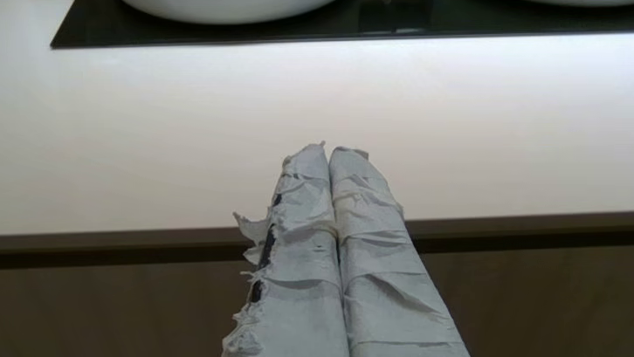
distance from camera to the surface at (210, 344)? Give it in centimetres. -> About 49.3 cm.
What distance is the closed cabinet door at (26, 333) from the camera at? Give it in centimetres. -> Roughly 46.9 cm from the viewpoint.
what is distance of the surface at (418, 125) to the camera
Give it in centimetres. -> Maybe 51.2 cm.
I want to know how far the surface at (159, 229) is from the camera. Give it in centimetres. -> The camera is 40.7 cm from the surface at (159, 229).
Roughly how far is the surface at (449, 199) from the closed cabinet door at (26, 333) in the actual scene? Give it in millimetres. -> The distance is about 368 mm.
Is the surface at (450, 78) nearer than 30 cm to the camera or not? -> No
